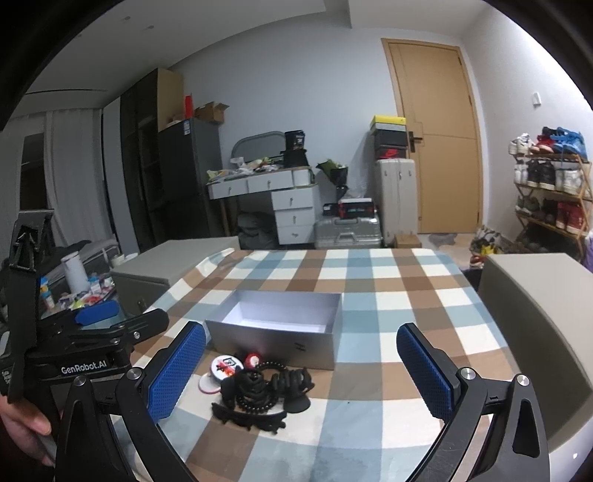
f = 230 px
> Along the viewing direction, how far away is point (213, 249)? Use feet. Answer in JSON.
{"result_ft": 2.3}
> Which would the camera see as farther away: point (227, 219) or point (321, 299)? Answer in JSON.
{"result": "point (227, 219)"}
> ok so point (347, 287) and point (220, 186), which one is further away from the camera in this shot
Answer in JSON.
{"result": "point (220, 186)"}
